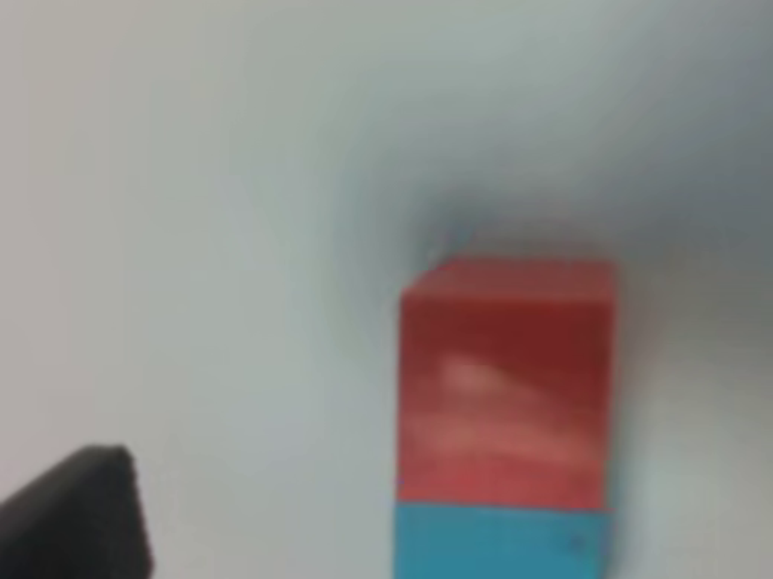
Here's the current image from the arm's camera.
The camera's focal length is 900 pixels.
Prompt: how far is the red cube away from the gripper tips
Response: 4.2 cm

